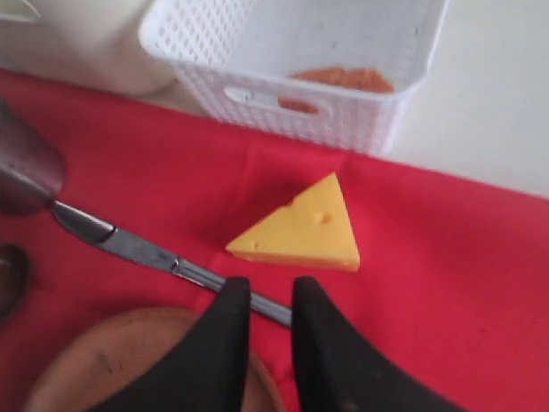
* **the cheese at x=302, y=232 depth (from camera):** 22.8 cm.
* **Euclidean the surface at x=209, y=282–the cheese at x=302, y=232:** 6.8 cm.
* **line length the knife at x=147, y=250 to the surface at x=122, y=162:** 6.7 cm.
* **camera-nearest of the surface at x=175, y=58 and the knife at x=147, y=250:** The surface at x=175, y=58.
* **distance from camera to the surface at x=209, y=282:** 25.8 cm.
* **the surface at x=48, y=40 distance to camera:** 25.8 cm.
